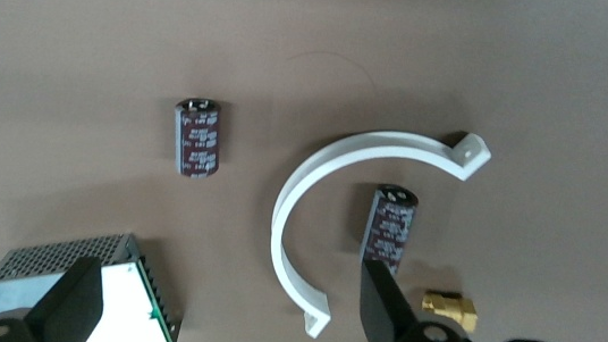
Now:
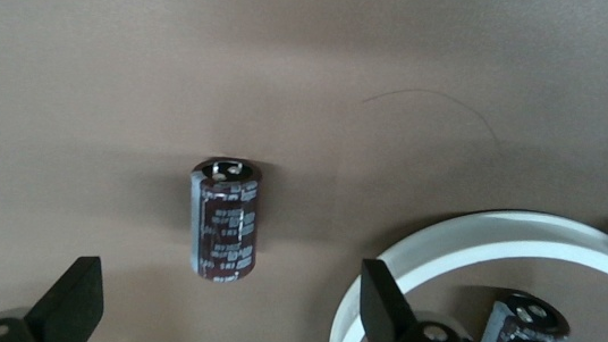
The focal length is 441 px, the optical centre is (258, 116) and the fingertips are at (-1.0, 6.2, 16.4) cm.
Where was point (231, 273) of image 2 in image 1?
[202, 171]
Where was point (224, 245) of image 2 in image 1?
[196, 153]
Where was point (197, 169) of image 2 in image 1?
[179, 105]
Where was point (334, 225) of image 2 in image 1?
[271, 141]
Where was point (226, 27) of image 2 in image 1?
out of view
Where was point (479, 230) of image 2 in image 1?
[362, 142]
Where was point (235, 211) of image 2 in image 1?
[203, 130]
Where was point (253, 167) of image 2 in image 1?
[215, 104]
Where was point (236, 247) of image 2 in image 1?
[205, 154]
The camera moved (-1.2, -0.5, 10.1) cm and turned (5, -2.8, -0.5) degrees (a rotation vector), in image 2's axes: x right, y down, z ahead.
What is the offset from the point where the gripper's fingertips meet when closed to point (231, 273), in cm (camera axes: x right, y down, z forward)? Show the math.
Same point in image 1: (202, 171)
Lens distortion: small
Without the rotation = (202, 171) rotated by (-5, 2.8, 0.5) degrees = (222, 210)
Shift in y = 210 - 273 = -63 px
Pixels from centre = 210 - 116 = 94 px
Depth = (focal length * move down - pixels from centre * move ahead) / shift = (441 * (-0.5) - 94 * 10.1) / (-63) = (-220.5 - 949.4) / (-63) = -1169.9 / (-63) = 18.6 cm
Right of the camera = (x - centre x) * depth / focal length = (231 - 258) * 18.6 / 441 = -1.1 cm
Down from the camera = (y - centre y) * depth / focal length = (273 - 116) * 18.6 / 441 = 6.6 cm
Offset = (right, down, depth) - fingertips = (-1.1, 6.6, 18.6) - (-1.0, 6.2, 16.4) = (-0.1, 0.4, 2.2) cm
Between the fingers? no
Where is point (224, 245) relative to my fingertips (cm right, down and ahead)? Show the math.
Same point in image 1: (196, 153)
Lens distortion: small
Without the rotation = (196, 153) rotated by (-5, 2.8, 0.5) degrees = (217, 191)
Shift in y = 191 - 245 = -54 px
Pixels from centre = 191 - 116 = 75 px
Depth = (focal length * move down - pixels from centre * move ahead) / shift = (441 * (-0.5) - 75 * 10.1) / (-54) = (-220.5 - 757.5) / (-54) = -978 / (-54) = 18.1 cm
Right of the camera = (x - centre x) * depth / focal length = (224 - 258) * 18.1 / 441 = -1.4 cm
Down from the camera = (y - centre y) * depth / focal length = (245 - 116) * 18.1 / 441 = 5.3 cm
Offset = (right, down, depth) - fingertips = (-1.4, 5.3, 18.1) - (-1.0, 6.2, 16.4) = (-0.4, -0.9, 1.7) cm
Between the fingers? no
